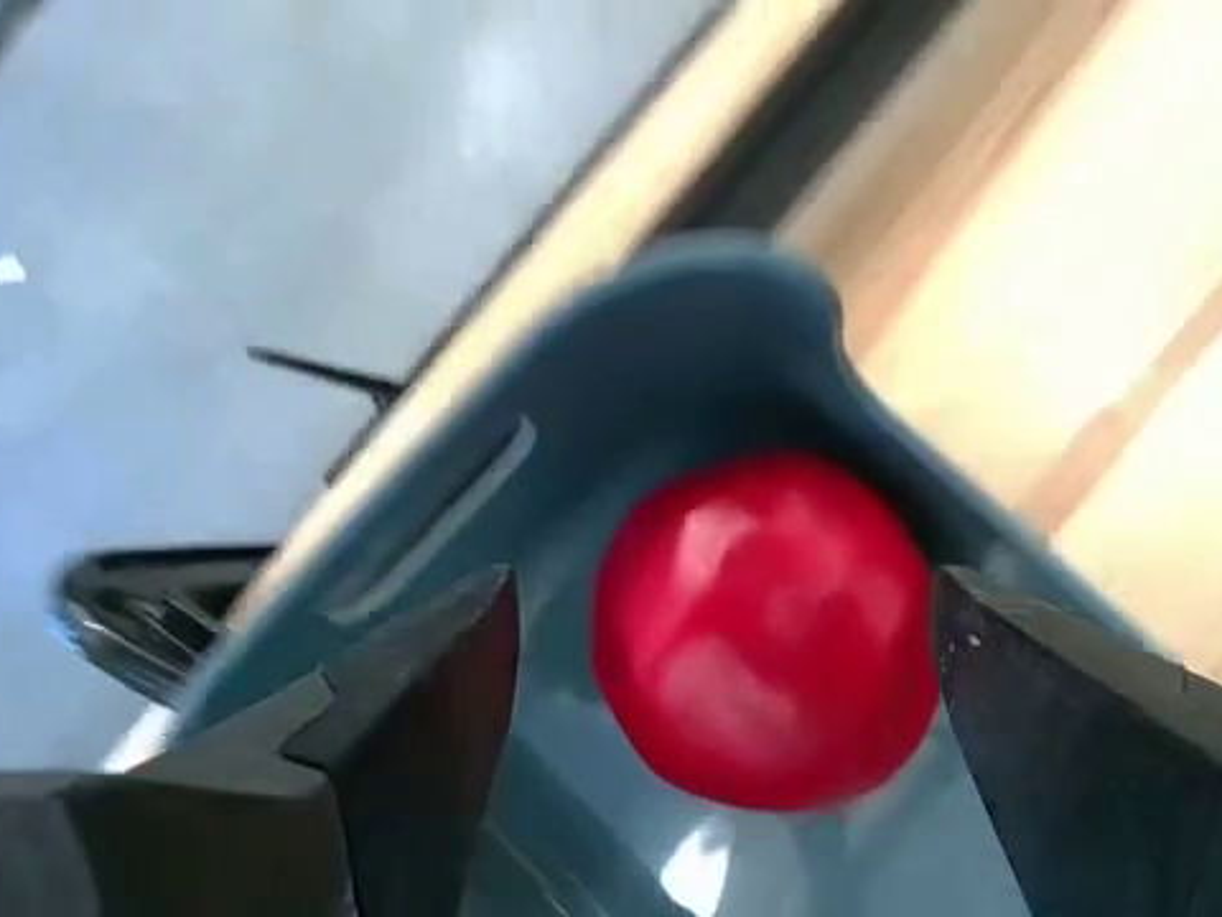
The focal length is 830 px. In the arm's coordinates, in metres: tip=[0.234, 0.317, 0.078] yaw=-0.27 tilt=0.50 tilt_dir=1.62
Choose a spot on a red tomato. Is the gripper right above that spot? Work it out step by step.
Red tomato: at (765, 671)
Going straight down, the gripper lands at: (748, 602)
Gap right in the image: about 0.002 m
Gap up in the image: about -0.011 m
Image right, in the arm's axes = (cos(yaw), sin(yaw)) = (cos(-0.27), sin(-0.27)) = (0.964, -0.267)
Image up, in the arm's axes = (-sin(yaw), cos(yaw)) = (0.267, 0.964)
Move = gap right * image right + gap up * image up = 0.002 * (0.964, -0.267) + (-0.011) * (0.267, 0.964) = (-0.001, -0.011) m
Goal = tip + move = (0.234, 0.317) + (-0.001, -0.011) = (0.233, 0.306) m
Length of the move = sqrt((-0.001)^2 + (-0.011)^2) = 0.011 m
Lined up (within 0.02 m)? 0.011 < 0.02, so yes
